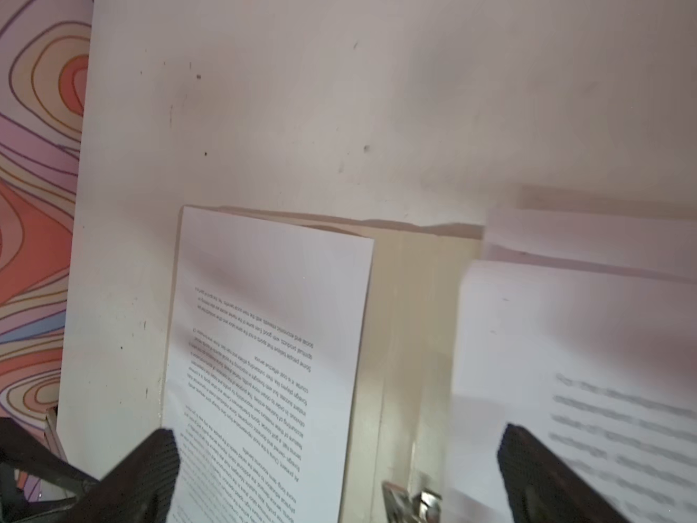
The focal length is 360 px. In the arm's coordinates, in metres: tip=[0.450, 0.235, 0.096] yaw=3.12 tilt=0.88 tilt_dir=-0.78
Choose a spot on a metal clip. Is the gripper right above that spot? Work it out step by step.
Metal clip: pixel (414, 515)
Going straight down, the gripper lands at: (453, 383)
Offset right in the image ≈ -0.021 m
Offset up in the image ≈ -0.059 m
Image right, in the arm's axes = (cos(yaw), sin(yaw)) = (cos(3.12), sin(3.12)) = (-1.000, 0.022)
Image up, in the arm's axes = (-sin(yaw), cos(yaw)) = (-0.022, -1.000)
Move = offset right · image right + offset up · image up = -0.021 · (-1.000, 0.022) + (-0.059) · (-0.022, -1.000) = (0.022, 0.059) m
New position = tip + move = (0.450, 0.235) + (0.022, 0.059) = (0.472, 0.294) m
Distance to move = √(0.022² + 0.059²) = 0.063 m
Lined up (within 0.02 m)? 0.063 ≥ 0.02, so no
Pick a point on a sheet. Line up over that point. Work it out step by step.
Sheet: pixel (270, 291)
Going straight down, the gripper lands at: (453, 383)
Offset right in the image ≈ -0.123 m
Offset up in the image ≈ 0.034 m
Image right, in the arm's axes = (cos(yaw), sin(yaw)) = (cos(3.12), sin(3.12)) = (-1.000, 0.022)
Image up, in the arm's axes = (-sin(yaw), cos(yaw)) = (-0.022, -1.000)
Move = offset right · image right + offset up · image up = -0.123 · (-1.000, 0.022) + 0.034 · (-0.022, -1.000) = (0.122, -0.037) m
New position = tip + move = (0.450, 0.235) + (0.122, -0.037) = (0.572, 0.198) m
Distance to move = √(0.122² + (-0.037)²) = 0.127 m
Lined up before the move (within 0.02 m)? 0.127 ≥ 0.02, so no
